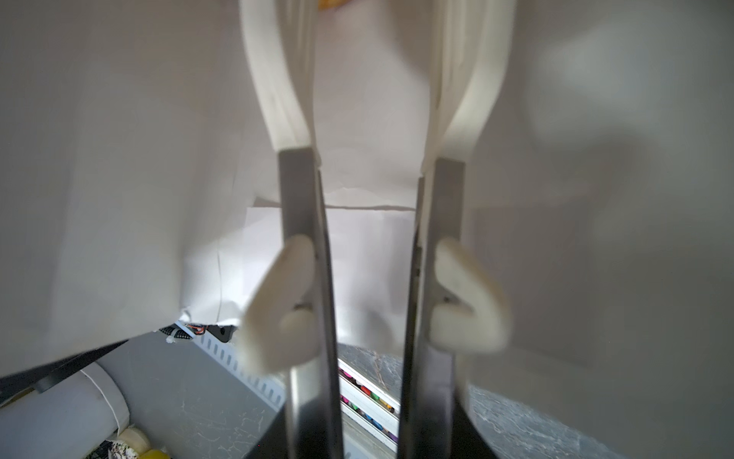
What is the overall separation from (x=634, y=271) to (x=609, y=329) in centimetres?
3.9

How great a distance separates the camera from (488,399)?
0.681ft

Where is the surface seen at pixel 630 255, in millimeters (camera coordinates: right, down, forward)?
(151, 19, 149)

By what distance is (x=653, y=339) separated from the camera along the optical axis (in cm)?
15.7

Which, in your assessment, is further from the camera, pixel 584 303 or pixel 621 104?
pixel 584 303

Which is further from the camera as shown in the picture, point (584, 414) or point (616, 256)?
point (584, 414)

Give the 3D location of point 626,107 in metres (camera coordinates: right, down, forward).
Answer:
(0.132, -0.055, 0.133)

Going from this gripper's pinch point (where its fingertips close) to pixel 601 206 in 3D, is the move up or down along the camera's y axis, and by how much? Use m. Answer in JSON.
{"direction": "up", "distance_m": 0.058}

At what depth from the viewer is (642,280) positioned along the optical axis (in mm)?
151

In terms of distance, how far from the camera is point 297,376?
0.062 metres

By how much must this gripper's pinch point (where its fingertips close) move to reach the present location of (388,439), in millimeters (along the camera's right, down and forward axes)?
(19, 160, 170)

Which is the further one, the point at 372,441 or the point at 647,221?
the point at 372,441

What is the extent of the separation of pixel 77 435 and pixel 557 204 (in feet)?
2.370

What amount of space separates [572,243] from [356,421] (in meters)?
0.260

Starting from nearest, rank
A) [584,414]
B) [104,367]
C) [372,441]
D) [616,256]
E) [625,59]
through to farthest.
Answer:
1. [625,59]
2. [616,256]
3. [584,414]
4. [372,441]
5. [104,367]

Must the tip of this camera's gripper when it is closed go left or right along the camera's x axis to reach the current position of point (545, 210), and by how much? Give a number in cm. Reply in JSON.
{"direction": "right", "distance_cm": 10.8}

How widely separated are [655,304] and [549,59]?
14.7 centimetres

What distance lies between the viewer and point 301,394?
62mm

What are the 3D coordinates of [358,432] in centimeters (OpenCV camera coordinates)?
(-1.3, 21.2, 27.6)

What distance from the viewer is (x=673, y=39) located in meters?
0.121

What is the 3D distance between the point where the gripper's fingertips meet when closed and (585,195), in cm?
15.1

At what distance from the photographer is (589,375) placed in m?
0.175

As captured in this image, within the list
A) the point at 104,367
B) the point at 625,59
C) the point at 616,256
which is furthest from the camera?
the point at 104,367

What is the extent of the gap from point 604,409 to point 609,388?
17 mm

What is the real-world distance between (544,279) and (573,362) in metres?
0.062

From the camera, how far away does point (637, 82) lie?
0.422 ft

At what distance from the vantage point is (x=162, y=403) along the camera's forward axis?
0.416m
